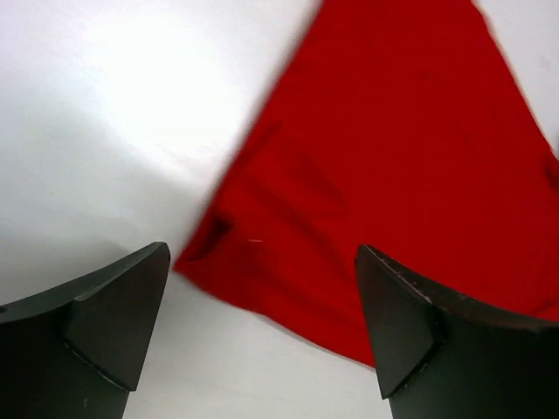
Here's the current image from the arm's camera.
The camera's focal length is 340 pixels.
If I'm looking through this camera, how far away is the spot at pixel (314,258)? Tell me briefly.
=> Maybe 236 mm.
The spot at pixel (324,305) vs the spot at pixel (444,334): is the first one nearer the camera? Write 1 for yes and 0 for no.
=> 0
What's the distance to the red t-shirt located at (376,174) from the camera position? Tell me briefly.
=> Maybe 258 mm.
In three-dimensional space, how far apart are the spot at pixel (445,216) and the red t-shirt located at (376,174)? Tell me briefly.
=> Straight line: 98 mm.
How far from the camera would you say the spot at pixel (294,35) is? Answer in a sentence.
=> It's 209 mm away.
